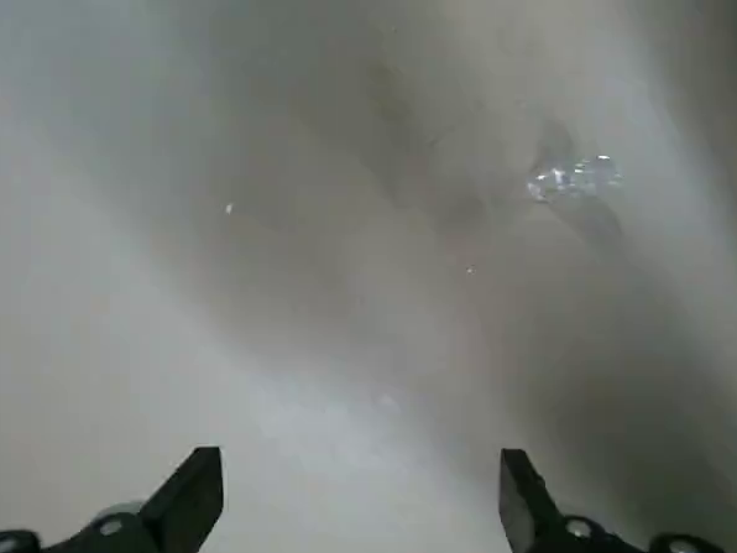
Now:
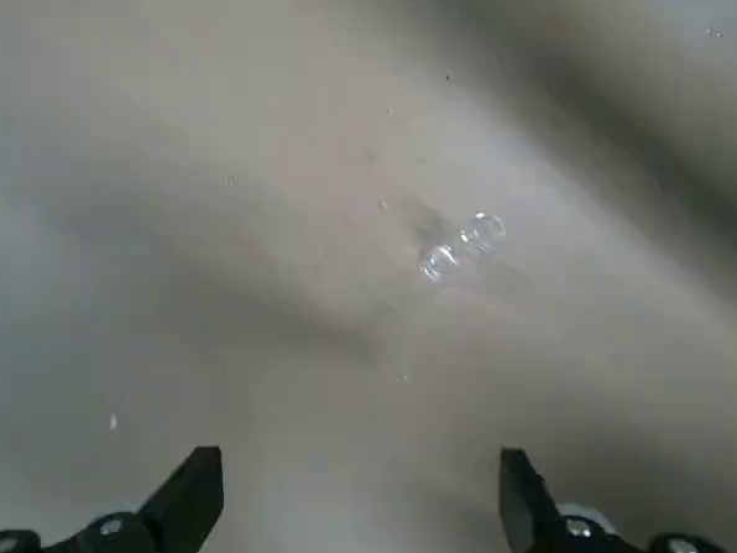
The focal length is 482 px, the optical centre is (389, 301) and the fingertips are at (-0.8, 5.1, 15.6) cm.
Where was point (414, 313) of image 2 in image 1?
[503, 220]
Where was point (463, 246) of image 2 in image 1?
[574, 177]
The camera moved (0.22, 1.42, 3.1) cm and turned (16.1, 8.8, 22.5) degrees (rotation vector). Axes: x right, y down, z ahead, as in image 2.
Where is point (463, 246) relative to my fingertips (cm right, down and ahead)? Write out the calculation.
Same point in image 1: (574, 177)
Lens distortion: small, but the shift is too small to rely on once the turn is undone
Estimated depth ≈ 35.4 cm
Right of the camera = (x − centre x) × depth / focal length = (463 − 389) × 35.4 / 482 = 5.4 cm
Down from the camera = (y − centre y) × depth / focal length = (246 − 301) × 35.4 / 482 = -4.0 cm
Offset = (right, down, depth) − fingertips = (5.4, -4.0, 35.4) − (-0.8, 5.1, 15.6) = (6.2, -9.1, 19.8) cm
Is that point where the fingertips would close? no
